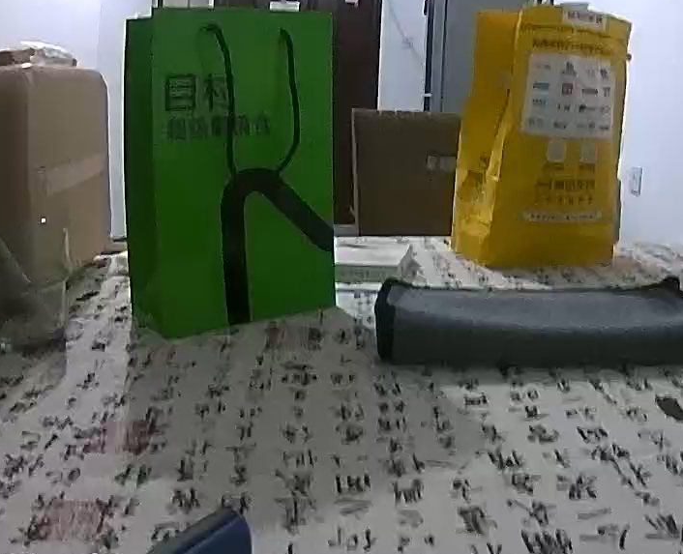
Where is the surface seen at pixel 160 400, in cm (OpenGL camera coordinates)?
(-12.4, -8.0, -47.2)

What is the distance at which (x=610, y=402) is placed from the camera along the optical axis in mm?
457

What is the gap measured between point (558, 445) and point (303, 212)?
33.4 cm

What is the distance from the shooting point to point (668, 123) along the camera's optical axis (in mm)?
1935

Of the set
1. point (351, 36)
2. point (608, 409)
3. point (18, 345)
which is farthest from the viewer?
point (351, 36)

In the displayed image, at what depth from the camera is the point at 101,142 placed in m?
0.84

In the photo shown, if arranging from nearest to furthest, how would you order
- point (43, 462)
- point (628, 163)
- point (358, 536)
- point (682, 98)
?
point (358, 536) < point (43, 462) < point (682, 98) < point (628, 163)

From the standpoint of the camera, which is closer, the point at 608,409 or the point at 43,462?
the point at 43,462

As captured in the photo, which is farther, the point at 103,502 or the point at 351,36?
the point at 351,36

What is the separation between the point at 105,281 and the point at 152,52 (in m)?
0.31

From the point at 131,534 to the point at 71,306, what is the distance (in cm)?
41.6

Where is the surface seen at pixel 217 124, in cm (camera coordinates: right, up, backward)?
(-10.6, 12.7, -58.9)

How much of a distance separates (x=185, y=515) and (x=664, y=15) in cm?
211.3

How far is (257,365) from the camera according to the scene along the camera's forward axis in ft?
1.74

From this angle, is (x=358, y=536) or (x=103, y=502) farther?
(x=103, y=502)

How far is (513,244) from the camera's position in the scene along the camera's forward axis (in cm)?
82.9

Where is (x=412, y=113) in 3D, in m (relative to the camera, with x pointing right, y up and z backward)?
(0.147, 0.357, -1.549)

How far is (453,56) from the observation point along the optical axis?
332.6 cm

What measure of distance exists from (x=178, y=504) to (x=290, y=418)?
0.11 meters

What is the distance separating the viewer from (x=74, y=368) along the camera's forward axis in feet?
1.74

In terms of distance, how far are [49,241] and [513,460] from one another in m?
0.43

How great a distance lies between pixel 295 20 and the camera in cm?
60.8

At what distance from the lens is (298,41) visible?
24.12 inches
